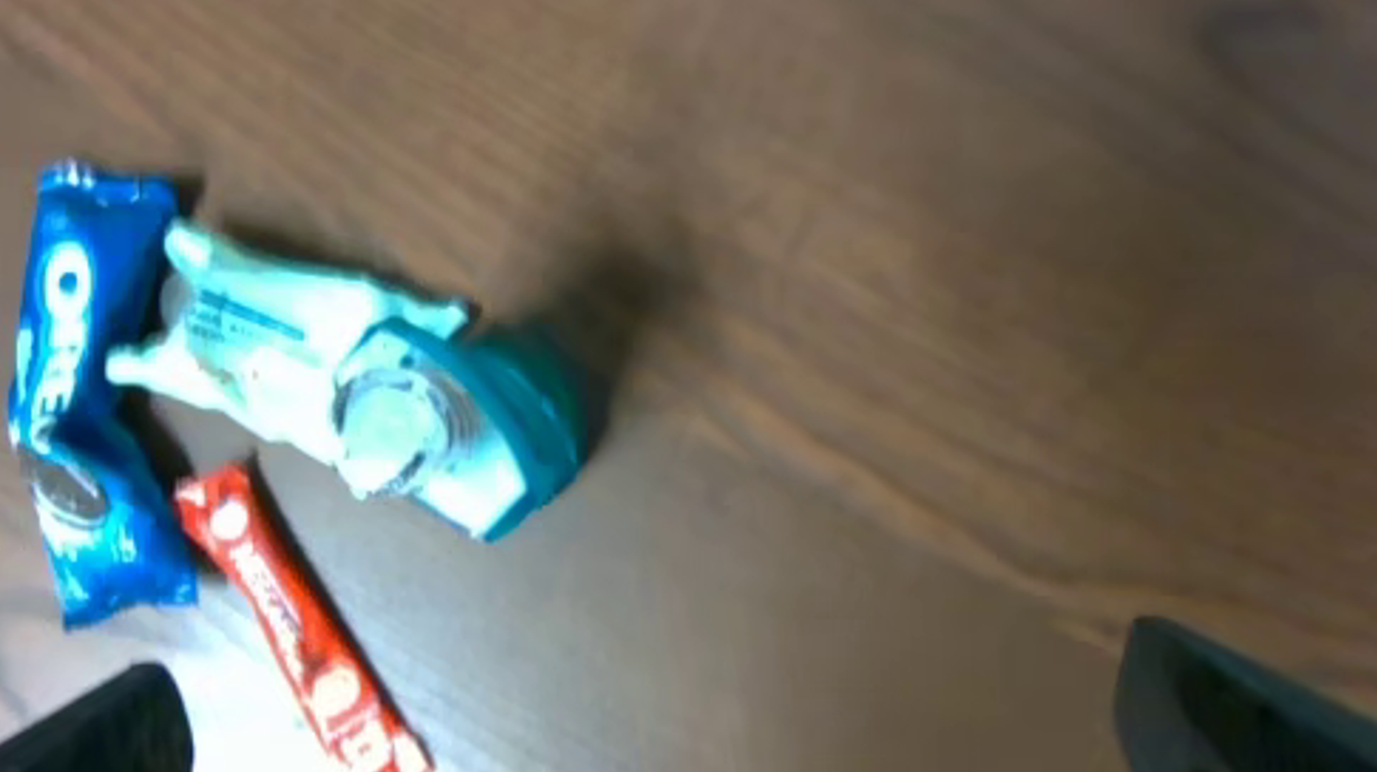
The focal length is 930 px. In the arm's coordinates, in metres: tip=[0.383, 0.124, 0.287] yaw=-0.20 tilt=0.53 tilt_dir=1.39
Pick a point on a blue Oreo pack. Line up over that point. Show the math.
Blue Oreo pack: pixel (112, 535)
Spot straight below the gripper: (636, 533)
Offset right in the picture ≈ -0.210 m
Offset up in the picture ≈ 0.000 m
Picture right, in the arm's axes = (cos(yaw), sin(yaw)) = (cos(-0.20), sin(-0.20)) = (0.980, -0.199)
Picture up, in the arm's axes = (-sin(yaw), cos(yaw)) = (0.199, 0.980)
Move = offset right * picture right + offset up * picture up = -0.210 * (0.980, -0.199) + 0.000 * (0.199, 0.980) = (-0.206, 0.042) m
New position = tip + move = (0.383, 0.124) + (-0.206, 0.042) = (0.177, 0.166) m
Length of the move = sqrt((-0.206)^2 + 0.042^2) = 0.210 m
Lined up to begin with (within 0.02 m)? 0.210 >= 0.02, so no
